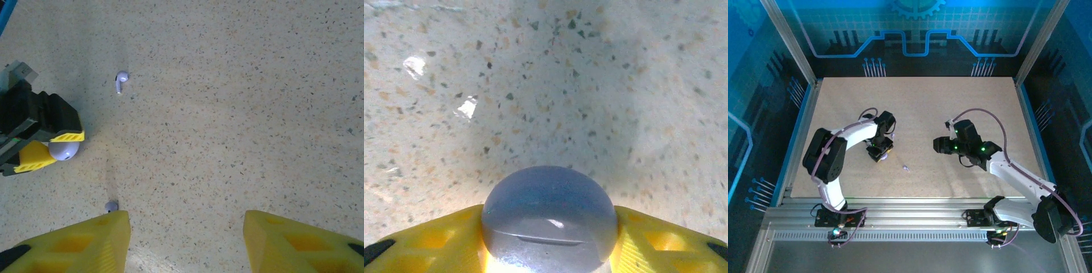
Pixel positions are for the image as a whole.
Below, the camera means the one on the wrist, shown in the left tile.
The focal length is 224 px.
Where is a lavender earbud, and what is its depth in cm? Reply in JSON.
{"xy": [121, 80], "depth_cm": 32.1}
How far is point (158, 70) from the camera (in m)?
0.31
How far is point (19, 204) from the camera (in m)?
0.35
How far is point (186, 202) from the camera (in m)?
0.24
